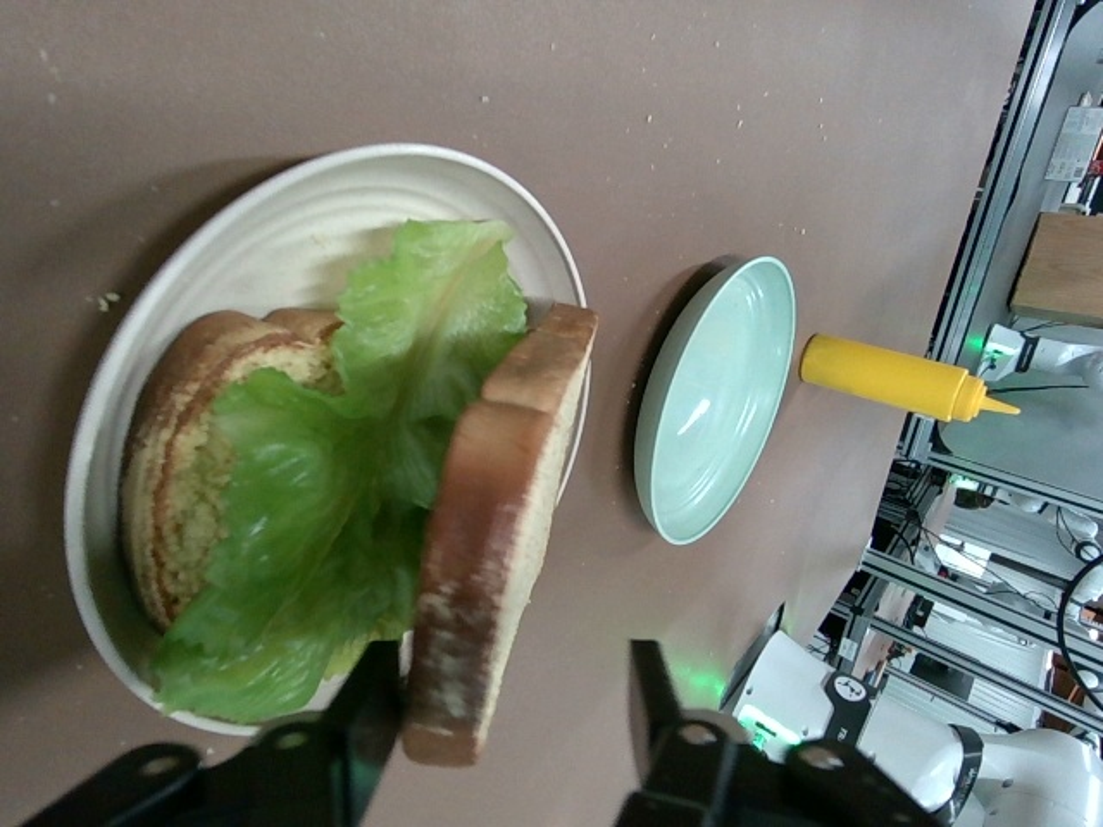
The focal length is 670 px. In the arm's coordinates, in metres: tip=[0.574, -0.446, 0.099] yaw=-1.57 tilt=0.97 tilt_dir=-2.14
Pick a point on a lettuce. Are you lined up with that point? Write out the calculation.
Lettuce: pixel (328, 498)
Spot straight below the gripper: (341, 552)
Error right in the image ≈ -0.001 m
Error up in the image ≈ 0.021 m
Image right, in the arm's axes = (cos(yaw), sin(yaw)) = (cos(-1.57), sin(-1.57)) = (0.001, -1.000)
Image up, in the arm's axes = (-sin(yaw), cos(yaw)) = (1.000, 0.001)
Move = error right × image right + error up × image up = -0.001 × (0.001, -1.000) + 0.021 × (1.000, 0.001) = (0.021, 0.001) m
Target = tip + move = (0.574, -0.446) + (0.021, 0.001) = (0.595, -0.445) m
Length of the move = √(0.021² + 0.001²) = 0.021 m
Lined up (within 0.02 m)? 0.021 ≥ 0.02, so no
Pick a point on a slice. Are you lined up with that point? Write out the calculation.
Slice: pixel (510, 438)
Spot straight below the gripper: (341, 552)
Error right in the image ≈ 0.005 m
Error up in the image ≈ 0.065 m
Image right, in the arm's axes = (cos(yaw), sin(yaw)) = (cos(-1.57), sin(-1.57)) = (0.001, -1.000)
Image up, in the arm's axes = (-sin(yaw), cos(yaw)) = (1.000, 0.001)
Move = error right × image right + error up × image up = 0.005 × (0.001, -1.000) + 0.065 × (1.000, 0.001) = (0.065, -0.005) m
Target = tip + move = (0.574, -0.446) + (0.065, -0.005) = (0.639, -0.451) m
Length of the move = √(0.065² + (-0.005)²) = 0.065 m
Lined up (within 0.02 m)? 0.065 ≥ 0.02, so no
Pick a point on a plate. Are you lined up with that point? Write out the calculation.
Plate: pixel (717, 378)
Spot straight below the gripper: (341, 552)
Error right in the image ≈ 0.321 m
Error up in the image ≈ -0.084 m, ignoring height (the point only appears above the landing spot because of the viewpoint)
Image right, in the arm's axes = (cos(yaw), sin(yaw)) = (cos(-1.57), sin(-1.57)) = (0.001, -1.000)
Image up, in the arm's axes = (-sin(yaw), cos(yaw)) = (1.000, 0.001)
Move = error right × image right + error up × image up = 0.321 × (0.001, -1.000) + (-0.084) × (1.000, 0.001) = (-0.084, -0.321) m
Target = tip + move = (0.574, -0.446) + (-0.084, -0.321) = (0.490, -0.767) m
Length of the move = √((-0.084)² + (-0.321)²) = 0.332 m
Lined up (within 0.02 m)? 0.332 ≥ 0.02, so no
